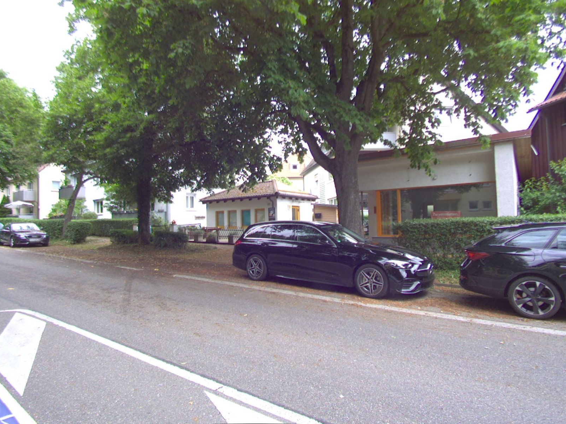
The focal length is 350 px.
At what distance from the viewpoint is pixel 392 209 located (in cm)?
1663

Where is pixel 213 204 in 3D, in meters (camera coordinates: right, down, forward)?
(-4.79, -0.52, 24.04)

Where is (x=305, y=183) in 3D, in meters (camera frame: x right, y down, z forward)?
(2.52, -3.14, 40.03)

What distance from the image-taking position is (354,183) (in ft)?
33.4

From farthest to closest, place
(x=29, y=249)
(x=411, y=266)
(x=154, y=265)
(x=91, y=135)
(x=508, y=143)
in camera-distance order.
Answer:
(x=29, y=249) > (x=91, y=135) > (x=508, y=143) > (x=154, y=265) > (x=411, y=266)

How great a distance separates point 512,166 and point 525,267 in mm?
8043

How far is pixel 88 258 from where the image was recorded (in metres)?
13.2

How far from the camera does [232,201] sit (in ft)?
74.7

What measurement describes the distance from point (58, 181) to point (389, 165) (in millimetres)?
43037

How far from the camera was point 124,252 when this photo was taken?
15721mm

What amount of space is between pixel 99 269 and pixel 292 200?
45.1 ft

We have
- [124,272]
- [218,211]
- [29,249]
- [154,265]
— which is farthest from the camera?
[218,211]

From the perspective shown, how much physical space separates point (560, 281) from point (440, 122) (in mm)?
5037

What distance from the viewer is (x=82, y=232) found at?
20.6 meters

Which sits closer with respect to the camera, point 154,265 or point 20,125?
point 154,265

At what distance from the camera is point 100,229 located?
26852 millimetres

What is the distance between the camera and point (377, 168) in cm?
1520

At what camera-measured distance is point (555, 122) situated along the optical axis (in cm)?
1432

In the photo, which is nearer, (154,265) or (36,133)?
(154,265)

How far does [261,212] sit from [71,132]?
36.4ft

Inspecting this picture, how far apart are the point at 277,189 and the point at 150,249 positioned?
8.62 meters

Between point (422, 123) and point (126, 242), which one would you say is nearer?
point (422, 123)

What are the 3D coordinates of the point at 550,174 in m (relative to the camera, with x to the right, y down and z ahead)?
(10.50, -1.44, 14.73)
